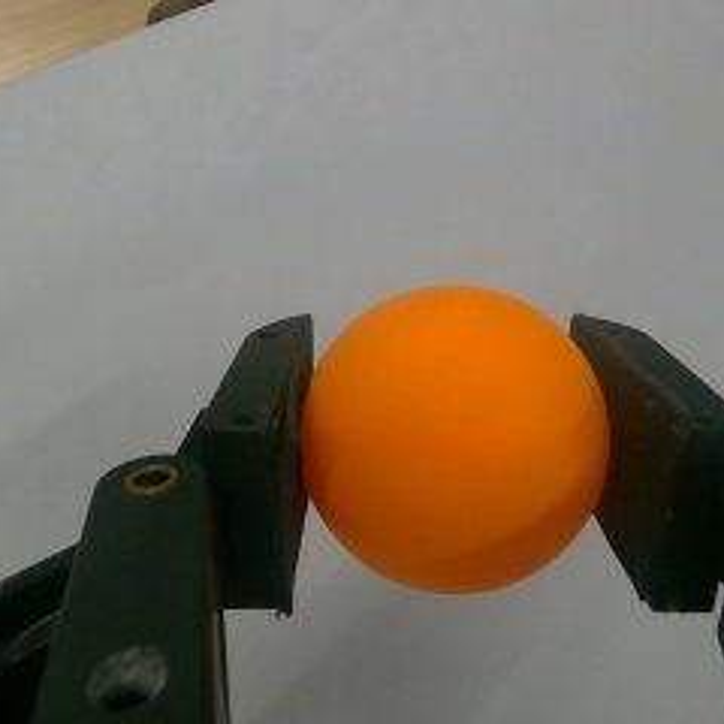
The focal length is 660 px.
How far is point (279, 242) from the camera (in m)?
0.195
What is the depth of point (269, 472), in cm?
7.6
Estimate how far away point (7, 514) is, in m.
0.145
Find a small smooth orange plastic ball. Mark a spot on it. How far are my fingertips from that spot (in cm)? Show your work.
Where the fingertips would meet: pixel (433, 399), depth ≈ 11.2 cm
Small smooth orange plastic ball: pixel (457, 423), depth ≈ 7.9 cm
Forward = object depth - fingertip depth = 7.9 - 11.2 = -3.3 cm
Right of the fingertips ≈ 0.0 cm
Down from the fingertips ≈ 0.1 cm
Distance = sqrt(forward^2 + right^2 + down^2) = sqrt((-3.3)^2 + 0.0^2 + 0.1^2) = 3.3 cm
